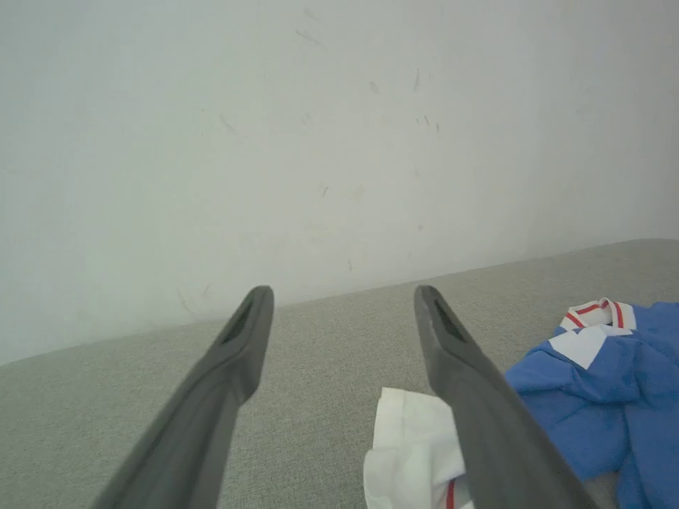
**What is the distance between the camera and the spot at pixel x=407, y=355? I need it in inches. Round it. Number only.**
13

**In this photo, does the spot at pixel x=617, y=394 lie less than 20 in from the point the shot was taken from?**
Yep

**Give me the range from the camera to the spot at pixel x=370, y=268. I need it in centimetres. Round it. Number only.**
60

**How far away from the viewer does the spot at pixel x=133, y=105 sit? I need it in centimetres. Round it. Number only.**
44

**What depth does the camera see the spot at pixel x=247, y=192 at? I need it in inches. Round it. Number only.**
20

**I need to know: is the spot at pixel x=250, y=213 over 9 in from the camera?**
Yep

